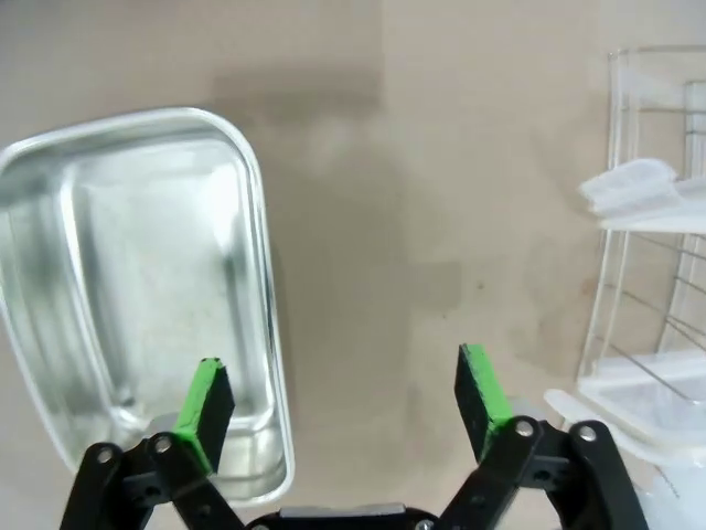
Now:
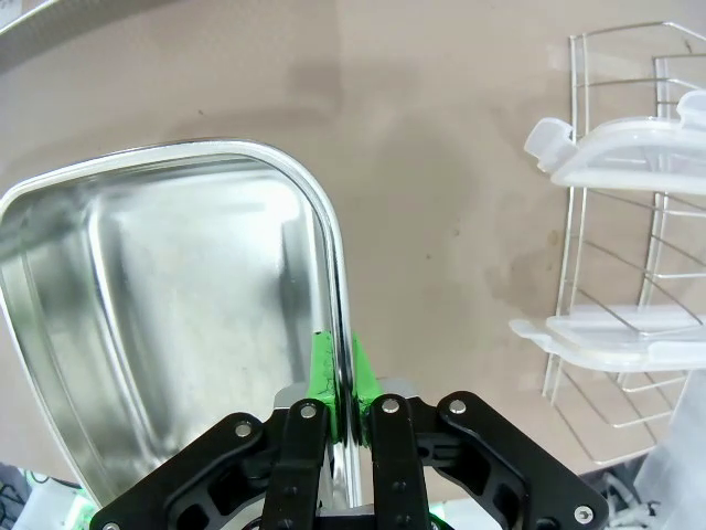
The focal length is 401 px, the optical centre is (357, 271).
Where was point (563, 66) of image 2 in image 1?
[603, 85]
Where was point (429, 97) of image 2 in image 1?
[457, 113]
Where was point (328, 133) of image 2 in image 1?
[324, 154]
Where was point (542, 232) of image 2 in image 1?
[574, 281]
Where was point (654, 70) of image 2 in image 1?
[686, 95]
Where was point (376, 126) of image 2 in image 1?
[389, 148]
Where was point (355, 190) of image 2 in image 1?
[358, 232]
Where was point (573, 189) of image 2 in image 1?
[610, 231]
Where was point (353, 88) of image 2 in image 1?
[360, 96]
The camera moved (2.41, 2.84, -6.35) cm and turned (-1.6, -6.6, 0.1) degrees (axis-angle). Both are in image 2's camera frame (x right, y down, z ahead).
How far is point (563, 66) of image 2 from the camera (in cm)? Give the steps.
In image 1: (603, 85)
Lens distortion: too large to triangulate
Estimated depth ≈ 23.2 cm
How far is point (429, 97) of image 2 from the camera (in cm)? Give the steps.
In image 1: (457, 113)
Lens distortion: too large to triangulate
Estimated depth ≈ 24.0 cm
